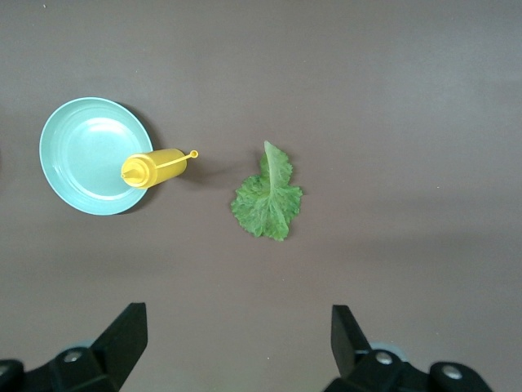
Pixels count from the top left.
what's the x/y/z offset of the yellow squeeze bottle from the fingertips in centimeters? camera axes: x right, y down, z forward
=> (-13.7, -9.6, 24.1)
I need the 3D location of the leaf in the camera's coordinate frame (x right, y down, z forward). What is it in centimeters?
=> (0.4, 1.5, 54.8)
